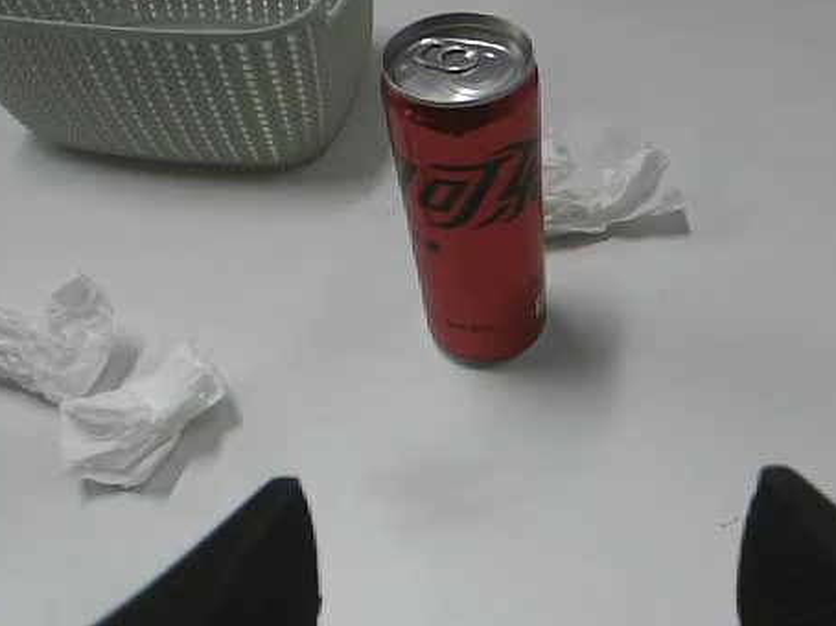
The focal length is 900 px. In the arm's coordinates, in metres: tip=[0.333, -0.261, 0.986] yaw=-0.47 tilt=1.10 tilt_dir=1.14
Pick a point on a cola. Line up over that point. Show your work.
Cola: pixel (466, 188)
Spot straight below the gripper: below the image
Error right in the image: about -0.028 m
Error up in the image: about 0.192 m
Image right, in the arm's axes = (cos(yaw), sin(yaw)) = (cos(-0.47), sin(-0.47)) = (0.892, -0.453)
Image up, in the arm's axes = (-sin(yaw), cos(yaw)) = (0.453, 0.892)
Move = error right * image right + error up * image up = -0.028 * (0.892, -0.453) + 0.192 * (0.453, 0.892) = (0.062, 0.184) m
Target = tip + move = (0.333, -0.261) + (0.062, 0.184) = (0.395, -0.077) m
Length of the move = sqrt(0.062^2 + 0.184^2) = 0.194 m
Already lined up (within 0.02 m)? 0.194 >= 0.02, so no
